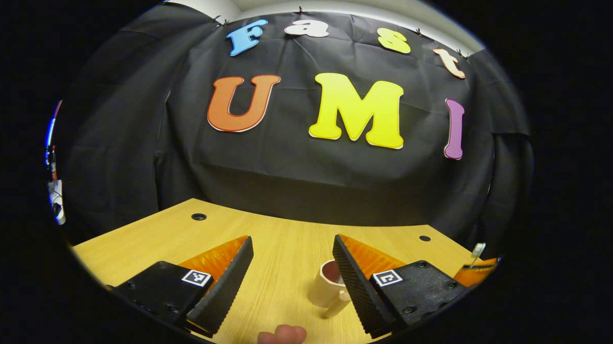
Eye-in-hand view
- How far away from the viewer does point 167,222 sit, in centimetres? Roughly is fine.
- 31 cm
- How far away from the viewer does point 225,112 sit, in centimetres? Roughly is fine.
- 54 cm
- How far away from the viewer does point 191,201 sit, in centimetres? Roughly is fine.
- 49 cm
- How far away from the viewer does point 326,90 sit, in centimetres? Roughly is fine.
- 53 cm
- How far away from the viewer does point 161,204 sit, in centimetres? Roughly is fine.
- 52 cm
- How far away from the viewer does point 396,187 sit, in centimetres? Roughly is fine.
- 54 cm
